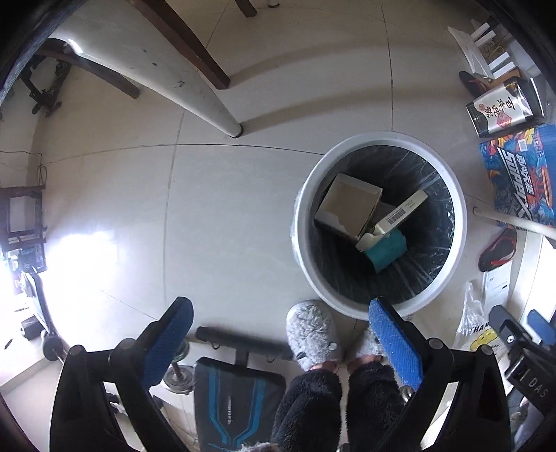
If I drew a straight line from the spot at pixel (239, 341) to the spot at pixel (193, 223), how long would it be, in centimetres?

37.2 centimeters

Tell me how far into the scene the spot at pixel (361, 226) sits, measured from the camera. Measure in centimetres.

28.9 centimeters

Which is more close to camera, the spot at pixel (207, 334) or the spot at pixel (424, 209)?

the spot at pixel (424, 209)

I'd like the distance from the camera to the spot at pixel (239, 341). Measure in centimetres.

57.2 centimeters

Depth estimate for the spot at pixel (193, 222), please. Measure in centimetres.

55.8 centimeters

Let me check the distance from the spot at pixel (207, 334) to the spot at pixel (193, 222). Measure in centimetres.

34.3 centimeters

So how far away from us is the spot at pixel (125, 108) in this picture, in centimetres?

54.9 centimeters

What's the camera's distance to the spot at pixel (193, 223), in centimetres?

55.8 centimeters

